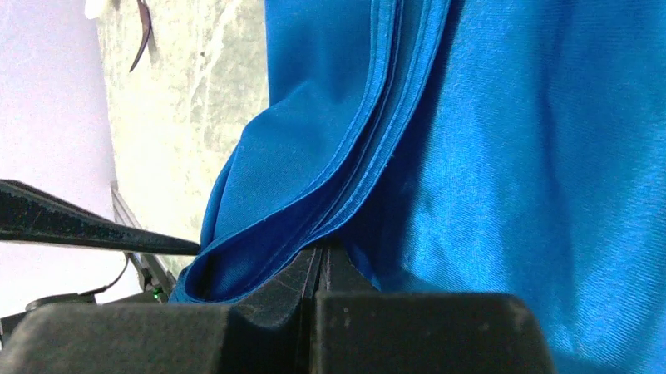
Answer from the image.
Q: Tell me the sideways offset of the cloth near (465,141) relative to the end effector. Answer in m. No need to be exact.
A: Right by 0.04 meters
